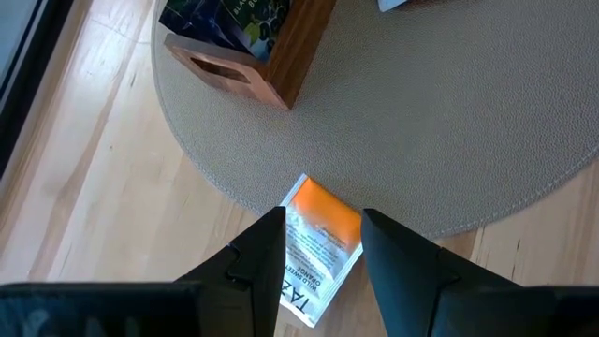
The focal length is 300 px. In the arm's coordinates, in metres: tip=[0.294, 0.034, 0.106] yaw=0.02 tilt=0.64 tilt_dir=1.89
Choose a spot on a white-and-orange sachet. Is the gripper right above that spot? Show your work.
White-and-orange sachet: pixel (316, 245)
Spot straight below the gripper: (349, 237)
Error right in the image: about -0.022 m
Error up in the image: about -0.006 m
Image right, in the arm's axes = (cos(yaw), sin(yaw)) = (cos(0.02), sin(0.02)) = (1.000, 0.020)
Image up, in the arm's axes = (-sin(yaw), cos(yaw)) = (-0.020, 1.000)
Move = error right * image right + error up * image up = -0.022 * (1.000, 0.020) + (-0.006) * (-0.020, 1.000) = (-0.022, -0.006) m
Target = tip + move = (0.294, 0.034) + (-0.022, -0.006) = (0.272, 0.028) m
Length of the move = sqrt((-0.022)^2 + (-0.006)^2) = 0.023 m
Lined up (within 0.02 m)? 0.023 >= 0.02, so no
